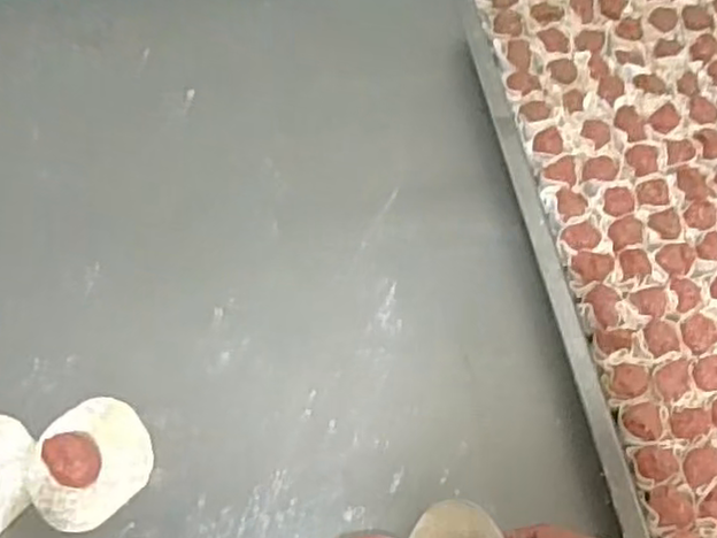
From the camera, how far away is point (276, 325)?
0.587 m

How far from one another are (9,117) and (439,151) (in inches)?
13.76

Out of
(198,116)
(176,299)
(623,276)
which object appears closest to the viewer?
(623,276)

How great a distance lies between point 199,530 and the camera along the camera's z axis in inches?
20.49

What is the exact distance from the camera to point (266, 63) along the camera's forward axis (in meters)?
0.681

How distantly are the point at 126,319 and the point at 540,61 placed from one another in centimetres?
36.6

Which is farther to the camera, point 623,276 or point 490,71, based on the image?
point 490,71

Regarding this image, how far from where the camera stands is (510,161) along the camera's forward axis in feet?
1.867

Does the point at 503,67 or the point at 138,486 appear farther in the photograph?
the point at 503,67

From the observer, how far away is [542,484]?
493 millimetres

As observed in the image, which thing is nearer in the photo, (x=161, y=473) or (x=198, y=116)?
(x=161, y=473)

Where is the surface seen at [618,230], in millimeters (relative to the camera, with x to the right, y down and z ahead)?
(185, -28, 546)

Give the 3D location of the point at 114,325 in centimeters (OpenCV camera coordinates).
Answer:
(-17.4, 4.4, 60.3)

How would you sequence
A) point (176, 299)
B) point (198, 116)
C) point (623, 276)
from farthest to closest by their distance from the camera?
point (198, 116)
point (176, 299)
point (623, 276)

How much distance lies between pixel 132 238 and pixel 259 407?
0.173 m

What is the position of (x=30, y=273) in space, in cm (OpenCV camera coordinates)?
(-24.0, 0.8, 63.6)

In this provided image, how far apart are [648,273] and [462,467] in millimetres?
187

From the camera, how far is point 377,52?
2.138ft

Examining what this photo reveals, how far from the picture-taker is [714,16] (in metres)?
0.624

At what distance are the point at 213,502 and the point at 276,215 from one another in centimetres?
22.1

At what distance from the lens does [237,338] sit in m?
0.585

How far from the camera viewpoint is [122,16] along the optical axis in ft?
2.405

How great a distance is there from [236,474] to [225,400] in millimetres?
54
